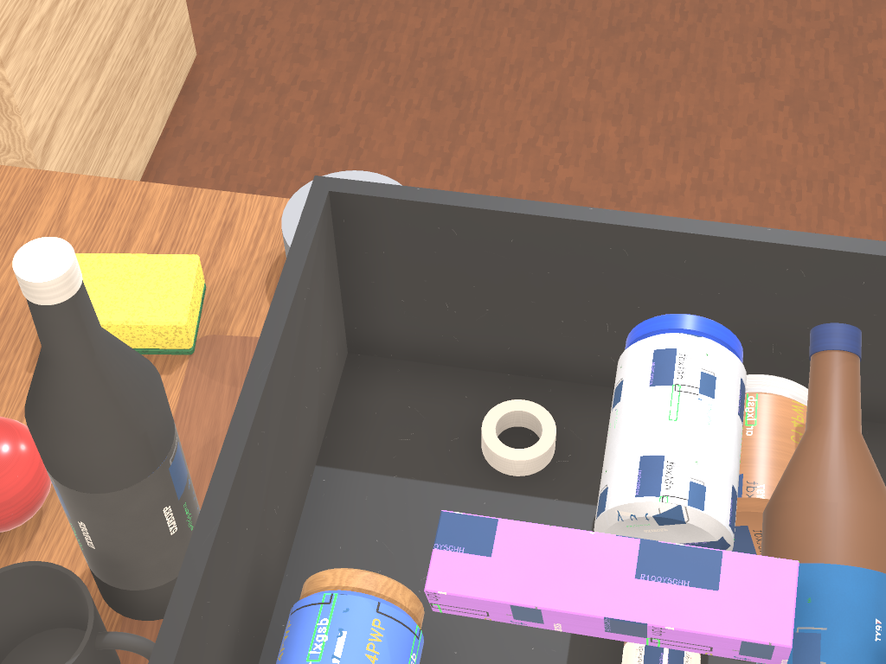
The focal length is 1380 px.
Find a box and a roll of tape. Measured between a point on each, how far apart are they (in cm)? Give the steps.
Box: at (614, 587), depth ≈ 72.1 cm
Roll of tape: at (521, 418), depth ≈ 95.7 cm
Difference in the image plane ≈ 8.2 cm
Depth difference = 95.7 - 72.1 = 23.6 cm
Distance = sqrt(difference in the image plane^2 + depth difference^2) = sqrt(8.2^2 + 23.6^2) = 25.0 cm
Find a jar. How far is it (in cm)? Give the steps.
Pixel: (675, 435)
Edges: (610, 418), (741, 437)
Size in pixels = sqrt((741 - 610)^2 + (437 - 418)^2) = 132 px
True size ≈ 7.7 cm
Depth = focal length * true size / size in pixels = 1380 * 7.7 / 132 = 80.5 cm
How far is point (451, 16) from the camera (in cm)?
260.0
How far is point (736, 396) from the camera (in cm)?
81.8
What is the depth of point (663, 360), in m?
0.82
